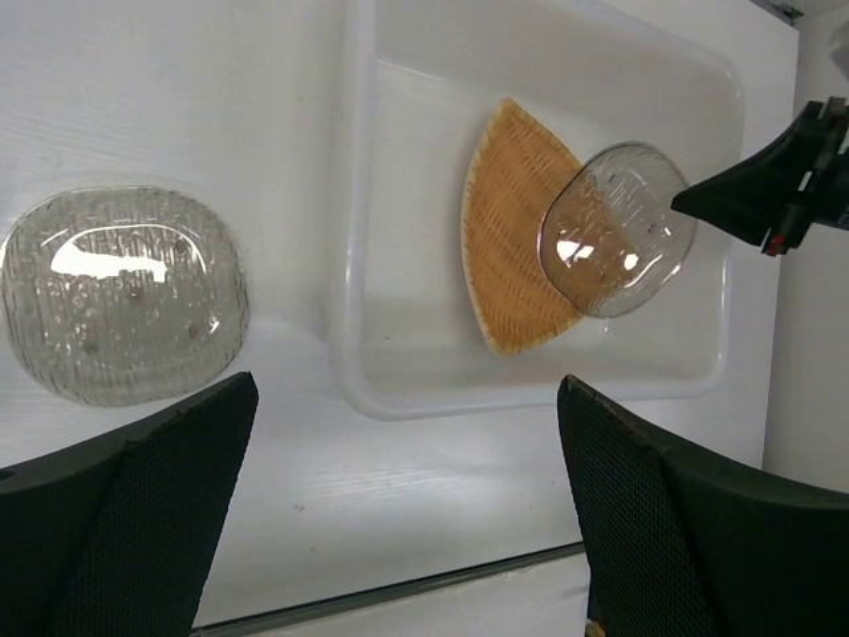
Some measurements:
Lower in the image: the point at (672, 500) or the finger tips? the point at (672, 500)
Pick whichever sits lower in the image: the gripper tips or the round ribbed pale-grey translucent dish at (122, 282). the gripper tips
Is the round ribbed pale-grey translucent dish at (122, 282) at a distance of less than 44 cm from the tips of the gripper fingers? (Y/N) Y
